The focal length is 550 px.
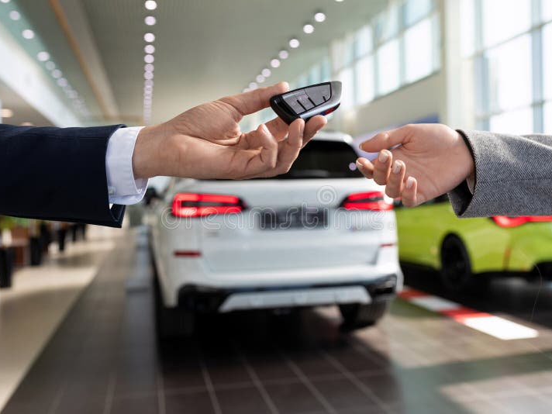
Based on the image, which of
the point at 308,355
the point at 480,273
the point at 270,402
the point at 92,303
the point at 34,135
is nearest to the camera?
the point at 34,135

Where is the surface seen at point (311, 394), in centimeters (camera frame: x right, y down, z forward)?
(16, 85, 250)

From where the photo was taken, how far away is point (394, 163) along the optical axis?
91cm

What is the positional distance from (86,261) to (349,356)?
245 inches

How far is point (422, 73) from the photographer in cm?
141

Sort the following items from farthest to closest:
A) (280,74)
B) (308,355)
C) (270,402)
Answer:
1. (308,355)
2. (270,402)
3. (280,74)

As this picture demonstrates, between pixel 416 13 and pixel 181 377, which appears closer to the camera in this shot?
pixel 416 13

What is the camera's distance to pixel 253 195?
2586mm

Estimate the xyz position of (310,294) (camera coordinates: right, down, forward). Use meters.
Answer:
(0.17, 0.43, 2.65)

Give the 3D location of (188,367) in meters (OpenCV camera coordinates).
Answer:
(-0.47, 0.86, 2.93)

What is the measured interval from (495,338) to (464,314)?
1692 mm

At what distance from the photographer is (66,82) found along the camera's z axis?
1.90 metres

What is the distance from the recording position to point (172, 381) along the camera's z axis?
8.97 feet

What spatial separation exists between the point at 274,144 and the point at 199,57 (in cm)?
69

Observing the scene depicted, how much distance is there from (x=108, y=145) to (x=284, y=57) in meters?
0.87

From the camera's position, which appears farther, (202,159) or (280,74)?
(280,74)

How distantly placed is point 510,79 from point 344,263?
4.76ft

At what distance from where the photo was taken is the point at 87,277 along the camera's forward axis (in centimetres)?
662

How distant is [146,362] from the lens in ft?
10.0

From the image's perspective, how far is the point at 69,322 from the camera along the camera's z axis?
4175 millimetres

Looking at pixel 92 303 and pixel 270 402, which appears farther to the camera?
pixel 92 303

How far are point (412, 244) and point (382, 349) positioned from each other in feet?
7.42

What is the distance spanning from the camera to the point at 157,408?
2395 millimetres
